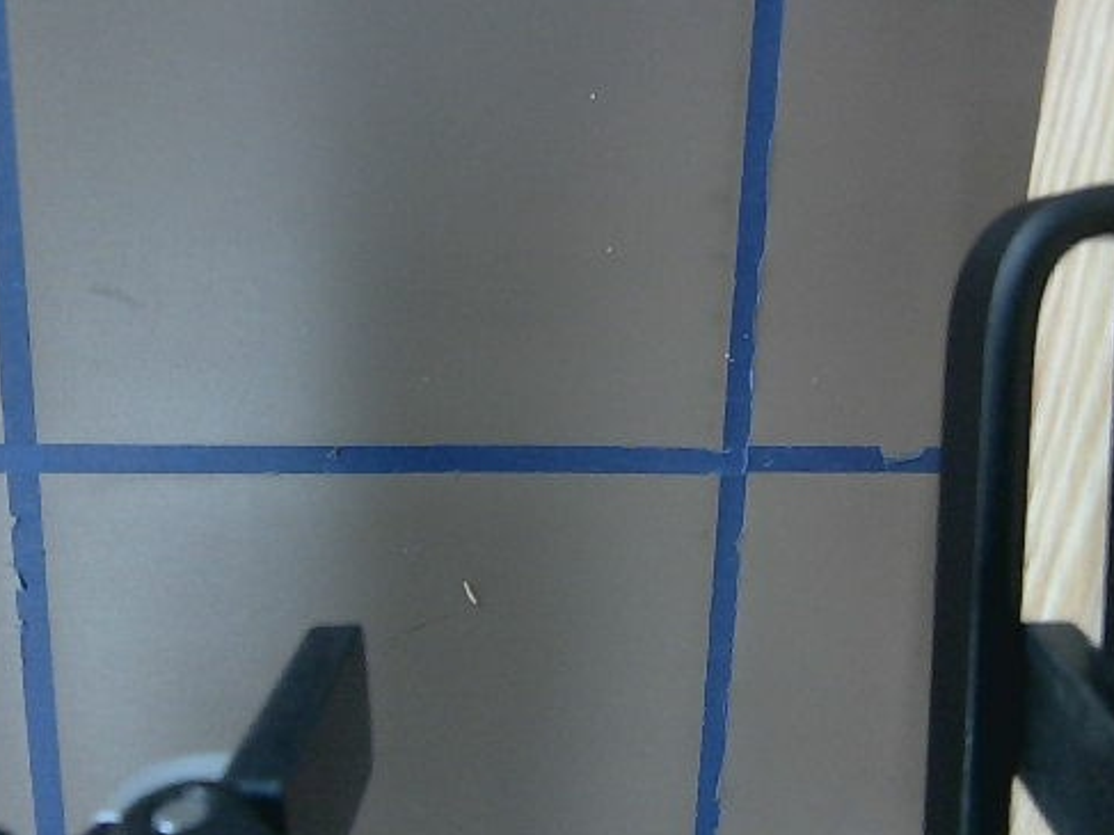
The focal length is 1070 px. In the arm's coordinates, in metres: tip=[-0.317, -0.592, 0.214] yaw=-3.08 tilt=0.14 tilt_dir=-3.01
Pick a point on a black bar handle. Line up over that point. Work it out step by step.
Black bar handle: pixel (980, 536)
Going straight down, the gripper lands at: (570, 388)
Offset right in the image ≈ 0.033 m
Offset up in the image ≈ 0.024 m (measured parallel to the ground, though from here the point appears below the landing spot)
Image right, in the arm's axes = (cos(yaw), sin(yaw)) = (cos(-3.08), sin(-3.08)) = (-0.998, -0.062)
Image up, in the arm's axes = (-sin(yaw), cos(yaw)) = (0.062, -0.998)
Move = offset right × image right + offset up × image up = 0.033 × (-0.998, -0.062) + 0.024 × (0.062, -0.998) = (-0.031, -0.026) m
New position = tip + move = (-0.317, -0.592) + (-0.031, -0.026) = (-0.348, -0.618) m
Length of the move = √((-0.031)² + (-0.026)²) = 0.040 m
Lined up already (within 0.02 m)? 0.040 ≥ 0.02, so no
